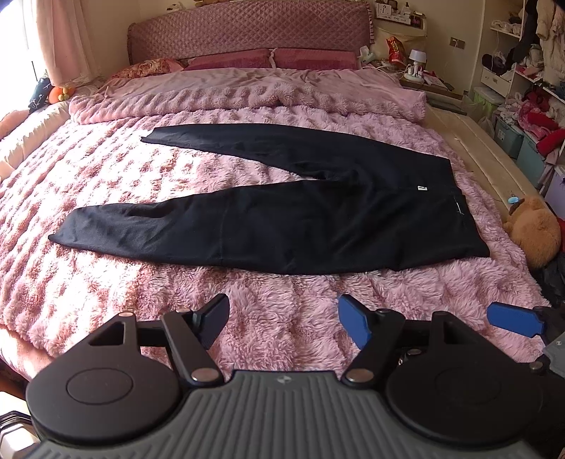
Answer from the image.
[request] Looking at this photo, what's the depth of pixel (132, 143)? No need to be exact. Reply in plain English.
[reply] It's 0.75m away.
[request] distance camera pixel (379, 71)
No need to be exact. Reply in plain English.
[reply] 1.12m.
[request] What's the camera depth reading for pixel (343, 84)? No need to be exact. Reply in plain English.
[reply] Roughly 1.00m from the viewpoint.
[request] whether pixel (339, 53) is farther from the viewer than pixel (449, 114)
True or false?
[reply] True
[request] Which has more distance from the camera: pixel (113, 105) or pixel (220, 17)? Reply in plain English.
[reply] Pixel (220, 17) lies farther out.
